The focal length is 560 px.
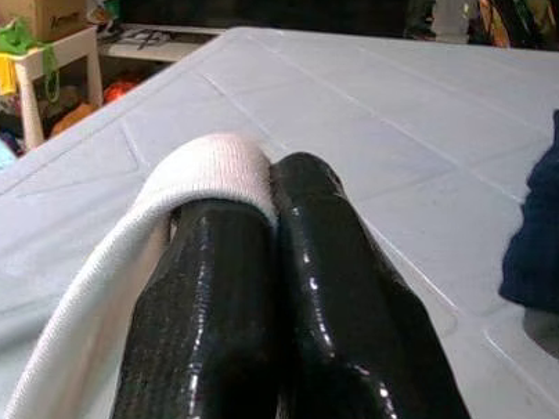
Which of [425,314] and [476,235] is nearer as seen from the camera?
[425,314]

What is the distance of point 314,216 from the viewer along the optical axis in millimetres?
75

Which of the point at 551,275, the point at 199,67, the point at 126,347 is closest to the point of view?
the point at 126,347

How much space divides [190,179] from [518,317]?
0.749ft

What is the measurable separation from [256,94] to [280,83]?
0.04 metres

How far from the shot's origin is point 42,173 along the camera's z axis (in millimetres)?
348

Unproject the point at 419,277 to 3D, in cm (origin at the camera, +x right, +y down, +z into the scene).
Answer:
(6.7, 3.2, 29.1)

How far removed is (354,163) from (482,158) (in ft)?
0.30

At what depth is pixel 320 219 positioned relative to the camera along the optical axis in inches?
2.92

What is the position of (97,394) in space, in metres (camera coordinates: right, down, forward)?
(-0.030, 0.030, 0.093)

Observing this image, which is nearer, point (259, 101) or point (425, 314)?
point (425, 314)

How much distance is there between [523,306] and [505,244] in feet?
0.22

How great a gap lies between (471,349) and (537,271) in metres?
0.04

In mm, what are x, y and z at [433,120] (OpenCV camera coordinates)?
(123, -72, 470)

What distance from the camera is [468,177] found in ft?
1.27

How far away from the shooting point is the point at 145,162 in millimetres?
376

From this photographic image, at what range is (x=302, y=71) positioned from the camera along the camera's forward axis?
1.897 ft

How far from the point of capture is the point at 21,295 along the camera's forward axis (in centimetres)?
25.2

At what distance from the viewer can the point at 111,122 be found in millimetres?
430

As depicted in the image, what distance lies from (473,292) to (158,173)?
0.23 m

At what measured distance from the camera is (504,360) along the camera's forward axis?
0.25m

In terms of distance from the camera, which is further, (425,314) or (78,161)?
(78,161)

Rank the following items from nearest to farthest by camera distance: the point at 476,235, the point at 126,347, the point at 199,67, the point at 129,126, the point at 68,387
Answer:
the point at 126,347 → the point at 68,387 → the point at 476,235 → the point at 129,126 → the point at 199,67
